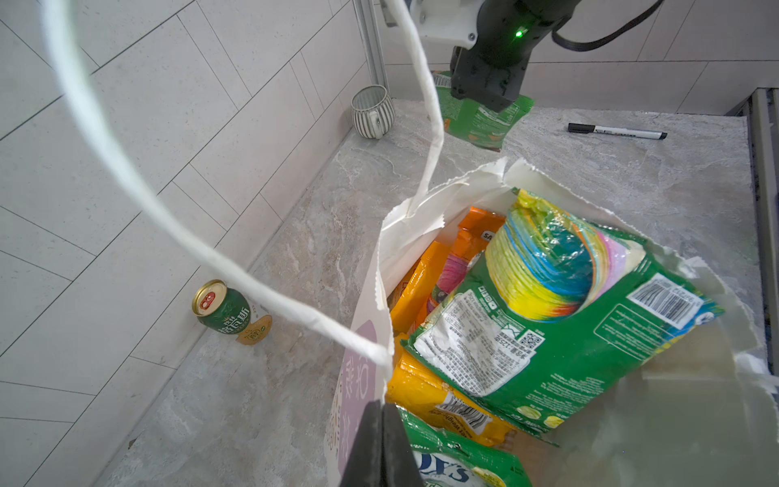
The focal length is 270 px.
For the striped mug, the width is 10 centimetres.
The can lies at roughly 38 centimetres from the camera.
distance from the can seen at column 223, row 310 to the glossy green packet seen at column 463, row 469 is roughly 34 centimetres
